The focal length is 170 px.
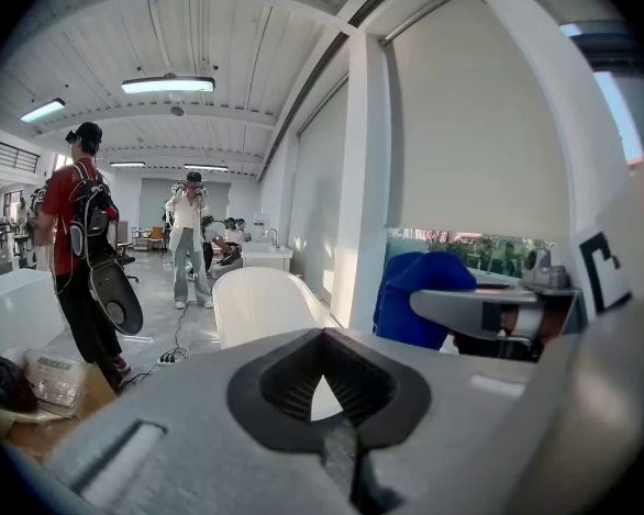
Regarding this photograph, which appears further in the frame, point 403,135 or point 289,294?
point 289,294

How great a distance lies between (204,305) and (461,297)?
2.454m

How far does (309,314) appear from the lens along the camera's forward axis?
1177 millimetres

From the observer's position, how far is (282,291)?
136.5cm

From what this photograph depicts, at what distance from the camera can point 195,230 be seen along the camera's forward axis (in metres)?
1.660

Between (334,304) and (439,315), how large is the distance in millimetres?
920

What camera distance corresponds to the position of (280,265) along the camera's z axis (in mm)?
1710

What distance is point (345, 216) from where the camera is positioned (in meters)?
0.895

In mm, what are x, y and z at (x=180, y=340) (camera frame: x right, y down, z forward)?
(-1293, 781, 1169)

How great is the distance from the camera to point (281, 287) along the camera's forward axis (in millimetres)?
1389

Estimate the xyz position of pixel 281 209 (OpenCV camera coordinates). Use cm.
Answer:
(-57.4, -68.9, 227.2)

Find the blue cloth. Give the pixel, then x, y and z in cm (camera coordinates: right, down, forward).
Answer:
(401, 314), at (7.3, 5.3, 14.1)

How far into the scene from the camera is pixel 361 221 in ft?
2.577

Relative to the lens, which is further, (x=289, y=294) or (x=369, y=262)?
(x=289, y=294)

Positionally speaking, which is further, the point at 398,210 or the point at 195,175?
the point at 195,175

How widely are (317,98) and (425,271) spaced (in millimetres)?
2339

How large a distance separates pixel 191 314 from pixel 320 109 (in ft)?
9.512

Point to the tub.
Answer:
[261, 304]

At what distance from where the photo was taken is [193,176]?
4.869ft
